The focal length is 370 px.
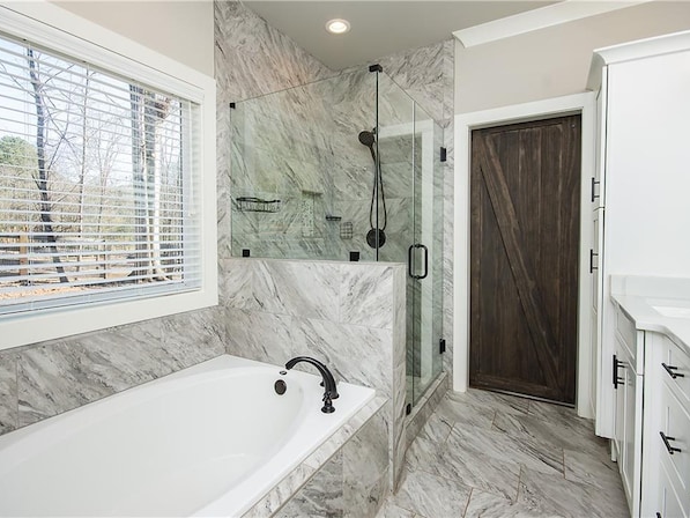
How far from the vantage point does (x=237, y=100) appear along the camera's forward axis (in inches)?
94.7

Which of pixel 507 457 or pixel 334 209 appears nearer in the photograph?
pixel 507 457

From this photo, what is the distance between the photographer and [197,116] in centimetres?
216

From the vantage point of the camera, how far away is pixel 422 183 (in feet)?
8.79

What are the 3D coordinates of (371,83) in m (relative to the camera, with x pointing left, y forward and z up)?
(-0.16, 2.24, 1.06)

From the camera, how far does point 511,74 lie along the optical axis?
2.78m

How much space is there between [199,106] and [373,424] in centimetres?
196

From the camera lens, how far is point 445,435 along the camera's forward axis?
235 cm

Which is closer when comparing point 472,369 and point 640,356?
point 640,356

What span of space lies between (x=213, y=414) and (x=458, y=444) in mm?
1443

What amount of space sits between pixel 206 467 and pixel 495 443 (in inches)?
65.1

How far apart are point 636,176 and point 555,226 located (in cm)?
85

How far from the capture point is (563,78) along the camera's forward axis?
8.55 feet

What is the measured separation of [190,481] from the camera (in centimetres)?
166

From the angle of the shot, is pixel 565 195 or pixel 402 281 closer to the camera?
pixel 402 281

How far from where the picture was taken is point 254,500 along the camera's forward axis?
1046 millimetres

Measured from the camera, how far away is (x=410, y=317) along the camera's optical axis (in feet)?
7.31

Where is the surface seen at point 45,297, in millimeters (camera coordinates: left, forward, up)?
(1256, 1545, -162)

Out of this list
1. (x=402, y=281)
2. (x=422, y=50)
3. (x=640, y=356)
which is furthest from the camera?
(x=422, y=50)

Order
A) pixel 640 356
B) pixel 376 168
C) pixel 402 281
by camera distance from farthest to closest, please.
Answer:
pixel 376 168
pixel 402 281
pixel 640 356

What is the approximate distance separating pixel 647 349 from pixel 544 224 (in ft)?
5.20

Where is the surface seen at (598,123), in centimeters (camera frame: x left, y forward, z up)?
(-152, 223, 82)

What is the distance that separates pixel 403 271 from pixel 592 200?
5.07ft
